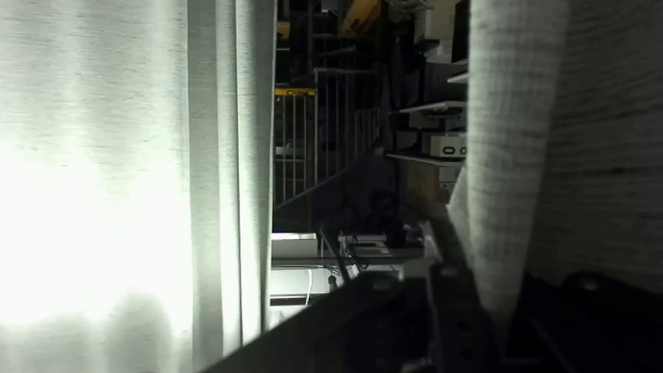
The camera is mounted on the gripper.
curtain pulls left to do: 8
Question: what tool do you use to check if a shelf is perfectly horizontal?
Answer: a spirit level

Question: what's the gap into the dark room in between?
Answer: it's between the bright fabric on the left and the fabric on the right.

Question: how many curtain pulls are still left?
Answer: there are 8 curtain pulls left.

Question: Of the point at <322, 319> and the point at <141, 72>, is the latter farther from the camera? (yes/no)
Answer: Yes

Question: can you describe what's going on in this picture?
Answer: the camera is looking through a gap between pale fabric panels into a dim, cluttered room. the left panel is lit up very brightly, while the right side is mostly in shadow. beyond the gap there are metal bars, shelves and some boxy items, and dark machine parts fill the bottom of the view.

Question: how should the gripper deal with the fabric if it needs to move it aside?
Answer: pinch it gently near the edge and pull it slowly sideways so it doesn't snag.

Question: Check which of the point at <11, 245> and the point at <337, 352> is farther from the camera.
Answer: The point at <11, 245>

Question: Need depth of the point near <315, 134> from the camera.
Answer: 4.71 meters

